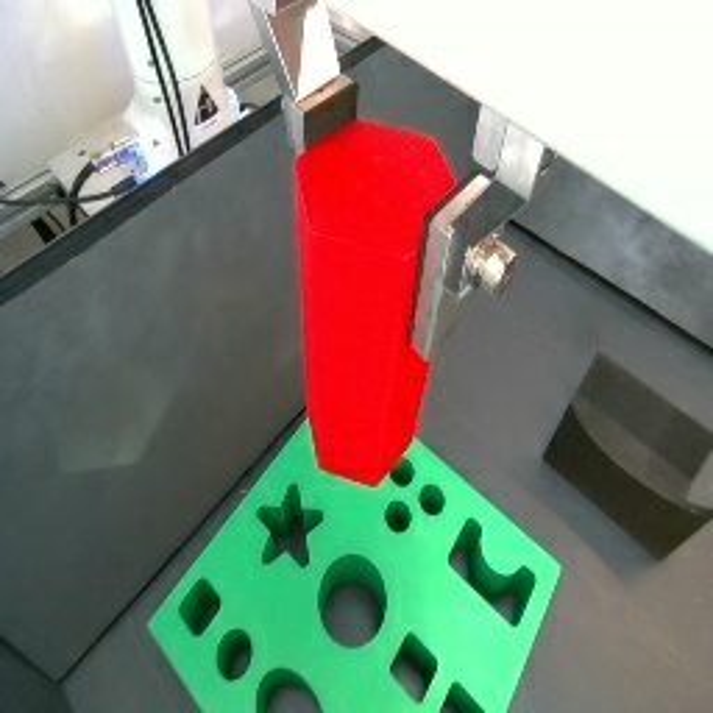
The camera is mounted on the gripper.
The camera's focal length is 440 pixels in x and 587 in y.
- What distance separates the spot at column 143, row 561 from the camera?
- Approximately 382 mm
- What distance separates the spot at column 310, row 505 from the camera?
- Approximately 370 mm
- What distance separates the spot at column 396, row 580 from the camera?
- Approximately 340 mm
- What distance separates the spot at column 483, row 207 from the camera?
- Approximately 102 mm
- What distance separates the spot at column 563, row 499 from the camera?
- Approximately 423 mm
